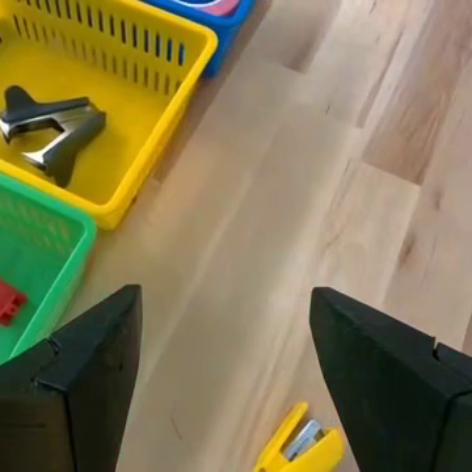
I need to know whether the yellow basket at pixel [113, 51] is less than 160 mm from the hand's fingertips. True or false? False.
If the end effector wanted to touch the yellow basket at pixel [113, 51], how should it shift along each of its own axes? Left: 56 mm, up: 74 mm and forward: 176 mm.
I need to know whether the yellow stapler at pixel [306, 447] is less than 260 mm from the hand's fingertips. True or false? True.
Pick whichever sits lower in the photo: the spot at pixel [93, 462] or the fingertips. The spot at pixel [93, 462].
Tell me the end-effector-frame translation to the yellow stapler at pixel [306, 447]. Right: 42 mm, down: 98 mm and forward: 51 mm.
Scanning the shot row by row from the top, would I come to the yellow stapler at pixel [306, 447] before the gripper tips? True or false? False.
